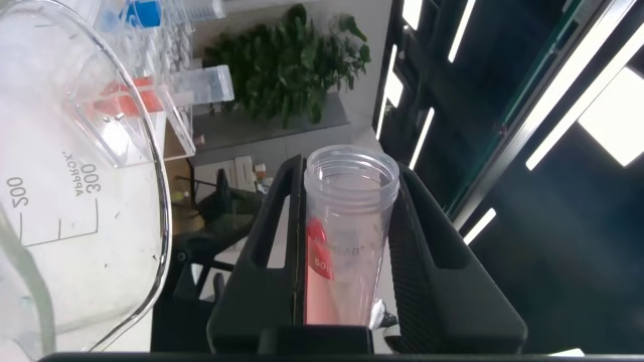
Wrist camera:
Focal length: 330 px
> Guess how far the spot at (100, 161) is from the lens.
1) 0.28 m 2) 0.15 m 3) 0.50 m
1
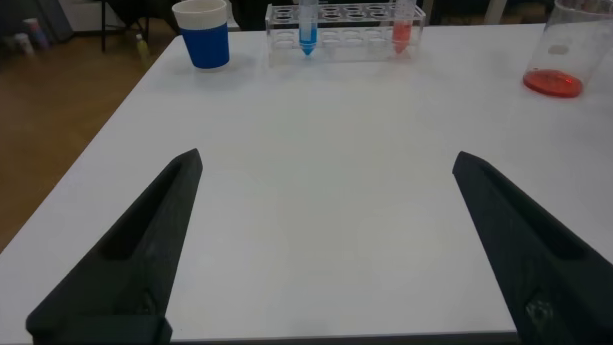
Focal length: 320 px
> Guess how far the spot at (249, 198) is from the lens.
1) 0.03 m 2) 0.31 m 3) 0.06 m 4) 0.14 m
2
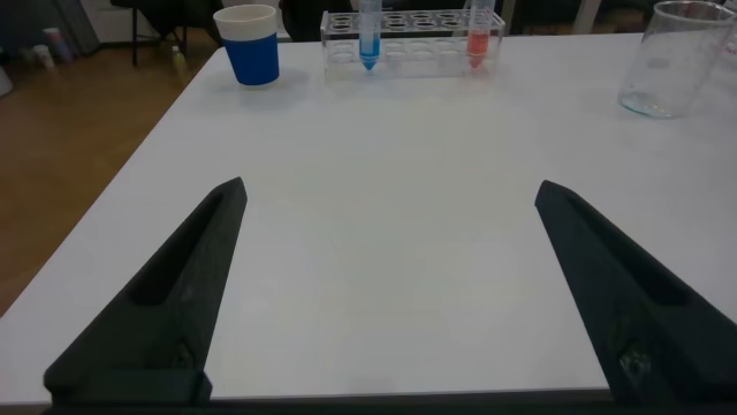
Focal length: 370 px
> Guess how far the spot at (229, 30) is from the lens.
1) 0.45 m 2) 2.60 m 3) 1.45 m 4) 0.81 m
1
